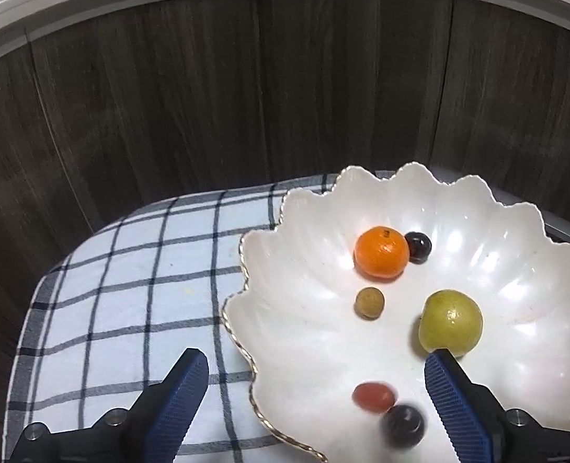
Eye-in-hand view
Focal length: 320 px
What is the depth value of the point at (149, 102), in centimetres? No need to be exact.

47

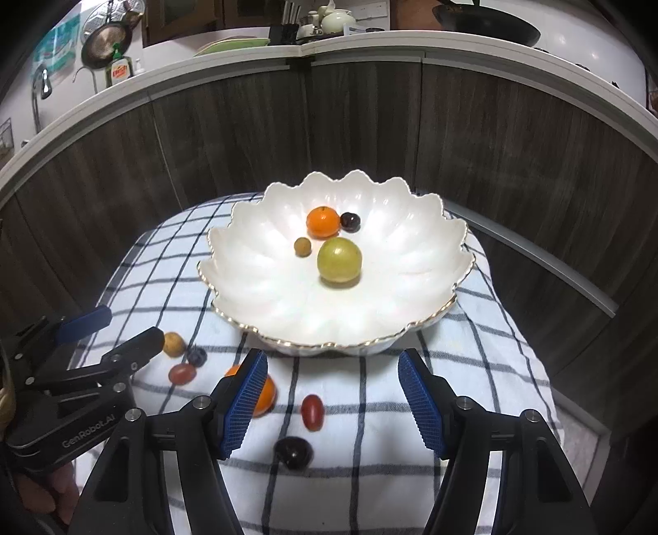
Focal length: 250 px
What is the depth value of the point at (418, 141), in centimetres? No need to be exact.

48

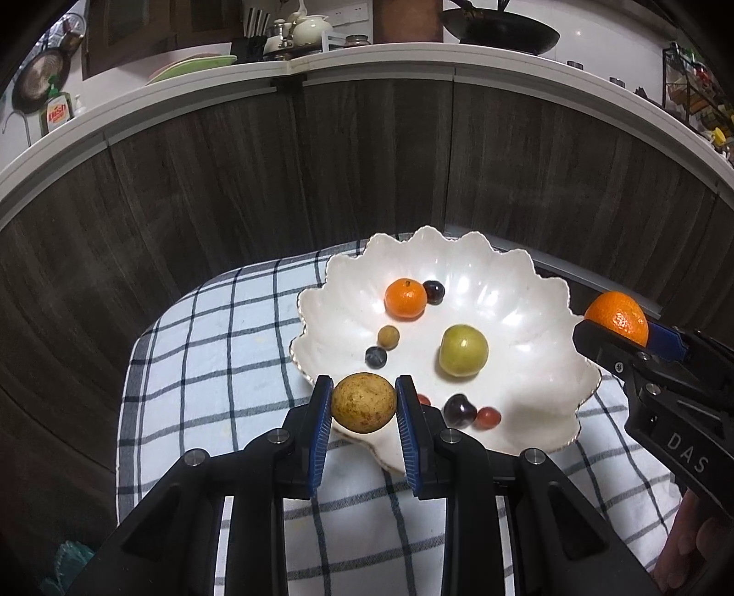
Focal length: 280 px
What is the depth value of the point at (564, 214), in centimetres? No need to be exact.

42

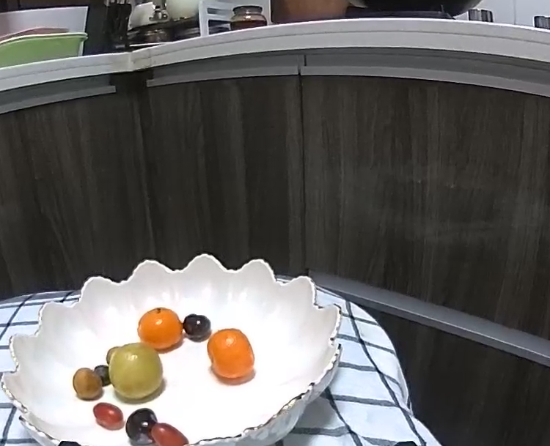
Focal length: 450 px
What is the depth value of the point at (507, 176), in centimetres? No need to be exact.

50

